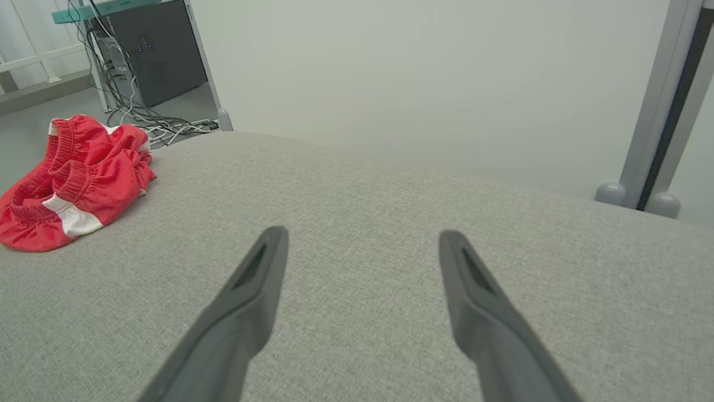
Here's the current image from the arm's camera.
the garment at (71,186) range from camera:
14 inches
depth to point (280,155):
20 inches
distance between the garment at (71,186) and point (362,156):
12 inches
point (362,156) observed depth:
20 inches
